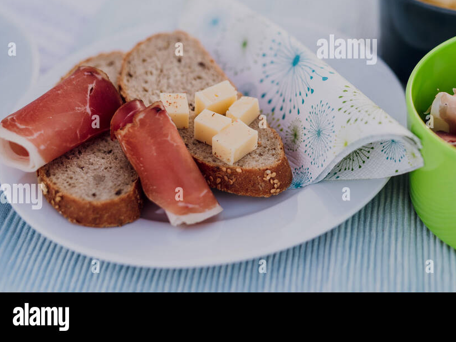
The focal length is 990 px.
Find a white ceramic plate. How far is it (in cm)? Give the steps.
Location: (238, 211)
Endpoints: (32, 226), (402, 122)
Size in the image = √((402 - 32)² + (226 - 122)²) = 384 px
Actual size ≈ 20.1 cm
Distance = focal length · actual size / size in the image = 990 · 20.1 / 384 = 51.8 cm
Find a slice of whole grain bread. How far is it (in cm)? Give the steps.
Location: (95, 173)
Endpoints: (91, 225), (103, 53)
Size in the image = √((103 - 91)² + (225 - 53)²) = 172 px
Actual size ≈ 9.3 cm
Distance = focal length · actual size / size in the image = 990 · 9.3 / 172 = 53.5 cm
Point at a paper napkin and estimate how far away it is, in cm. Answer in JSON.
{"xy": [301, 96], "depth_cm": 58.4}
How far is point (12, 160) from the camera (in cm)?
54.5
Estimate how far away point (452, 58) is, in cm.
57.3
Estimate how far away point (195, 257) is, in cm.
49.6
